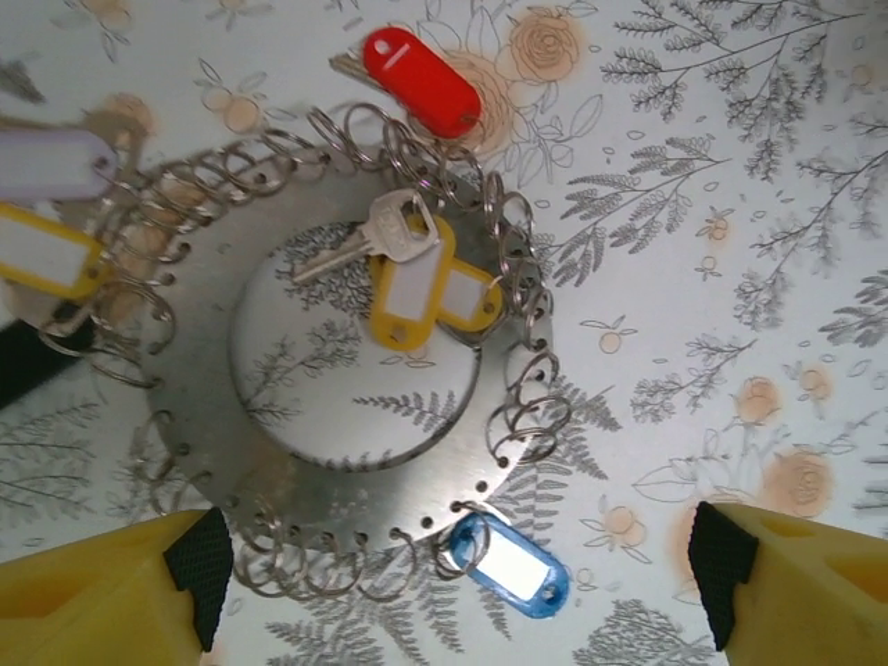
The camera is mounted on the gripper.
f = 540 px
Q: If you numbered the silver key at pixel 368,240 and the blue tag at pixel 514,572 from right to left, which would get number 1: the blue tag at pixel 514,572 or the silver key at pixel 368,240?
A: the blue tag
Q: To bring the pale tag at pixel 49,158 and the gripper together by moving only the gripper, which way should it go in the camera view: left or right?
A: left
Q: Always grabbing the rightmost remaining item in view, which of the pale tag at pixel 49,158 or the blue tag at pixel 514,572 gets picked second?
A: the pale tag
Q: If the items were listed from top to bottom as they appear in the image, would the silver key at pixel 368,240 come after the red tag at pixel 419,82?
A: yes
